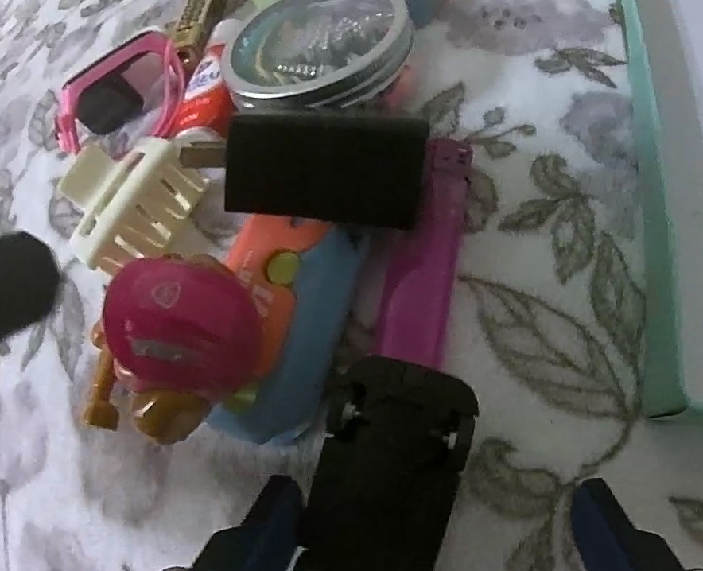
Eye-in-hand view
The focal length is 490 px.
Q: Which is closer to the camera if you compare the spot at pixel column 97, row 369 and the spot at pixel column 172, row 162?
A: the spot at pixel column 97, row 369
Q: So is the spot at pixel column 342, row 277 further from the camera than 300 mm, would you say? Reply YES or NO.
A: NO
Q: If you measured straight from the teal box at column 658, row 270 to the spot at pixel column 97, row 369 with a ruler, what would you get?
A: approx. 162 mm
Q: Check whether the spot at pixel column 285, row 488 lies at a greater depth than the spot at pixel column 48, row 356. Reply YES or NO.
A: NO
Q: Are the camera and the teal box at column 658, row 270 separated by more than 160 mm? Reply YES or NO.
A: NO
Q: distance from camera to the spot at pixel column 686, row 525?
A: approx. 102 mm
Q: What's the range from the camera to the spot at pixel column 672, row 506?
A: approx. 105 mm
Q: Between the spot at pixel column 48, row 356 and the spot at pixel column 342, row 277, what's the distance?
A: approx. 137 mm
